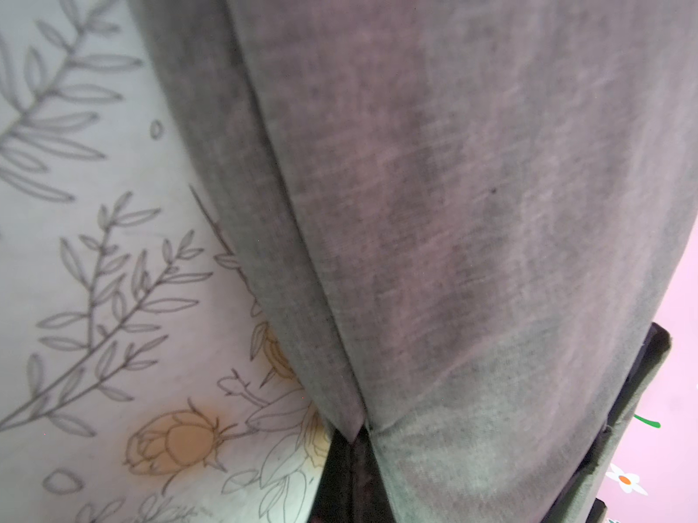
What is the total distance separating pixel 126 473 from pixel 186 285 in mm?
43

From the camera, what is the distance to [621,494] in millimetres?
586

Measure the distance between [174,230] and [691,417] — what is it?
2.407 ft

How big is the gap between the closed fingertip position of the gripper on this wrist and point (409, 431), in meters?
0.02

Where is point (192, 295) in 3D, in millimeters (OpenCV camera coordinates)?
(-34, 7, 64)

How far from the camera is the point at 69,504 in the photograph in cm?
6.0

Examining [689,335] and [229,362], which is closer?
[229,362]

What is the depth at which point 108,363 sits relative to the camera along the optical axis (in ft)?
0.19

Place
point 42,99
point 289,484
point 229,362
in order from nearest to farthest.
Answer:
1. point 42,99
2. point 229,362
3. point 289,484

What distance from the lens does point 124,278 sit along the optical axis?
0.06 meters

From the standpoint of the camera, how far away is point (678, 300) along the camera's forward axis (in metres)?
0.40

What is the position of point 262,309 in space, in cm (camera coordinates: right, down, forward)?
(-2.2, 1.1, 7.4)

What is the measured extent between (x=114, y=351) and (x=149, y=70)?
0.05m

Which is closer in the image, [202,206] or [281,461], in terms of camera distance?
[202,206]

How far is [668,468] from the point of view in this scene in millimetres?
497

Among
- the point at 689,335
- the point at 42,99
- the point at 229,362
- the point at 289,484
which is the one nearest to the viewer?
the point at 42,99

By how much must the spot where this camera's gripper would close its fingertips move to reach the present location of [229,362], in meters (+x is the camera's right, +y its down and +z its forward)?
(-0.031, -0.030, -0.021)

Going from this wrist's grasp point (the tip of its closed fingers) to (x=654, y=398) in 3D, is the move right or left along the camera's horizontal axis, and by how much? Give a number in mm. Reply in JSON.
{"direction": "right", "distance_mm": 513}

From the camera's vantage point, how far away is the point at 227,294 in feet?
0.22

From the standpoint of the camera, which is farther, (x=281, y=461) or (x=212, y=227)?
(x=281, y=461)

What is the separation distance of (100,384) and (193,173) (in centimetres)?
4.4

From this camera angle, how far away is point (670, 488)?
1.667 feet

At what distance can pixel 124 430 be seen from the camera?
63 millimetres

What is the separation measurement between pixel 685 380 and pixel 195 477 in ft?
2.21

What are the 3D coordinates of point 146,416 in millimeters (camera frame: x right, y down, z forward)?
(-45, 32, 65)

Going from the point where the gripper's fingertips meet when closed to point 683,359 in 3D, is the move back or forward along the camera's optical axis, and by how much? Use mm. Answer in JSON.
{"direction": "forward", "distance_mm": 332}
